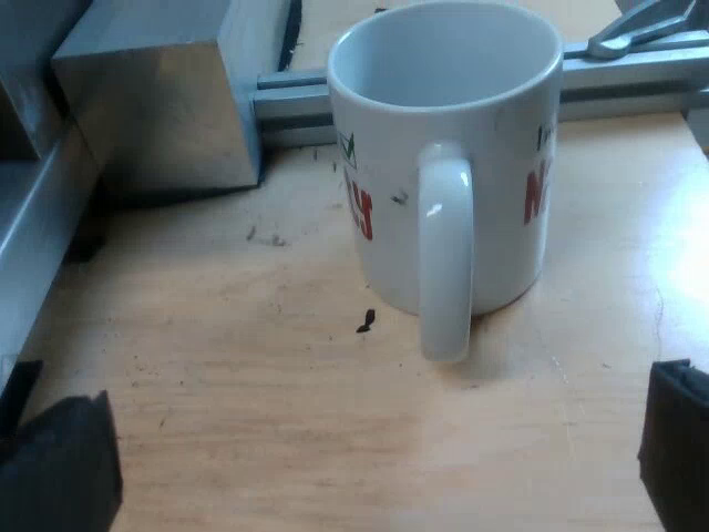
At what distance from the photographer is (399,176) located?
23.4 centimetres

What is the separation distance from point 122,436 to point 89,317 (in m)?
0.072

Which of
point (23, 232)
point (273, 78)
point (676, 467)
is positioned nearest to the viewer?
point (676, 467)

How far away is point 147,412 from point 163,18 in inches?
7.41

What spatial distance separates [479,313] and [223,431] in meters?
0.111

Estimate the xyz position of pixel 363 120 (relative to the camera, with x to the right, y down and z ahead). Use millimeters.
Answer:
(0, -53, 228)

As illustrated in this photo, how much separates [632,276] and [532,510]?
0.386ft

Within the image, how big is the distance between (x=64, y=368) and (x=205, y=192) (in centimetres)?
11.8

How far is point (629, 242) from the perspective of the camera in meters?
0.301

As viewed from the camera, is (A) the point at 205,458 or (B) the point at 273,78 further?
(B) the point at 273,78

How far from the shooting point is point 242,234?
0.336m

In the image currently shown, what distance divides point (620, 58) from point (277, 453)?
0.265 metres

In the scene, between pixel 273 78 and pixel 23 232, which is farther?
pixel 273 78

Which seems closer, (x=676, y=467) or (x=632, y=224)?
(x=676, y=467)

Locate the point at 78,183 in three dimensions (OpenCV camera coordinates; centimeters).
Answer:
(-13.6, -4.5, 32.4)

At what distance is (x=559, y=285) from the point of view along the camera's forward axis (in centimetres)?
28.7

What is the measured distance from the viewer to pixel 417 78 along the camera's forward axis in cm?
28.3

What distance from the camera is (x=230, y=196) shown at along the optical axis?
35.9 cm

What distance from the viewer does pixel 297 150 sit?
0.382 meters

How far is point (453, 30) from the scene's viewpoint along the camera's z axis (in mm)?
275

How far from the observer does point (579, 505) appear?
0.712 feet

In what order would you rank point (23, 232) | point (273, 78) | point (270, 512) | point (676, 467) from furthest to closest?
point (273, 78), point (23, 232), point (270, 512), point (676, 467)

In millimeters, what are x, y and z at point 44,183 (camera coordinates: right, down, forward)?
(-139, -41, 296)
